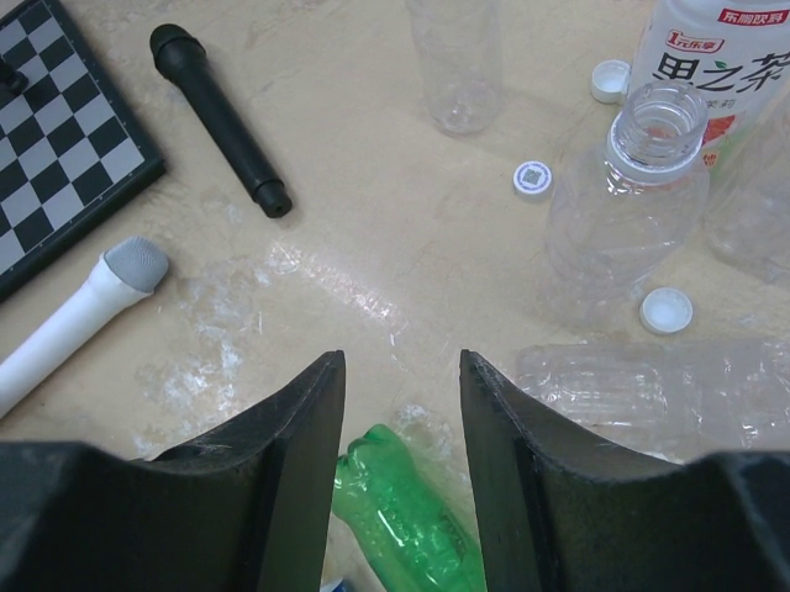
> To slide the labelled bottle seen at <630, 200> toward the white microphone, which way should I push it, left or right, from the camera's view?
a. left b. right
a. left
> If the white microphone were slid sideways to the farther side edge of the photo, which edge would it reach, left or right?
a. left b. right
b. right
> Hit the white cap seen at <668, 311> sideways toward the farthest side edge of the frame. Which way is that, left or right?
a. left b. right
a. left
> Moving straight at a fixed speed, which of the labelled bottle seen at <630, 200> or the white microphone would take the camera fewer seconds to touch?
a. the white microphone b. the labelled bottle
b. the labelled bottle
> Which side of centre would the white cap seen at <668, 311> appear on in a copy of this photo wrongly mirrored left-to-right twice, left or right?
a. right b. left
a. right
> If this were one lens of a stereo pair, which would show the smaller disparity between left and right images: the white microphone or the labelled bottle seen at <630, 200>?
a. the white microphone b. the labelled bottle
a. the white microphone
